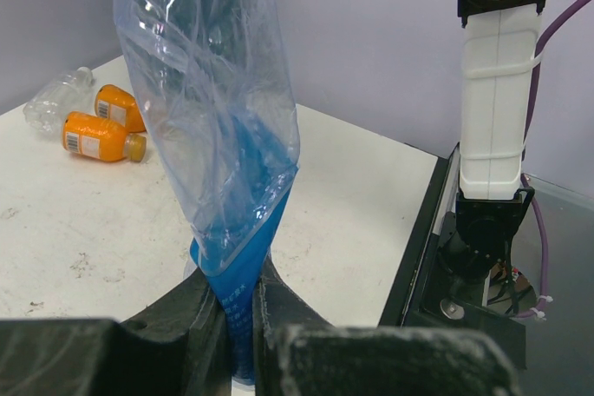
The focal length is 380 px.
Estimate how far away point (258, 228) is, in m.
0.102
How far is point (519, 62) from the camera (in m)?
0.318
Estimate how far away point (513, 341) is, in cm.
44.6
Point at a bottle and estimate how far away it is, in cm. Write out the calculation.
Location: (95, 136)
Edges: (99, 159), (108, 120)
Size in the image = √((108 - 99)² + (159 - 120)²) = 40 px
True size ≈ 6.3 cm
Distance = focal length · true size / size in the image = 380 · 6.3 / 40 = 59.9 cm
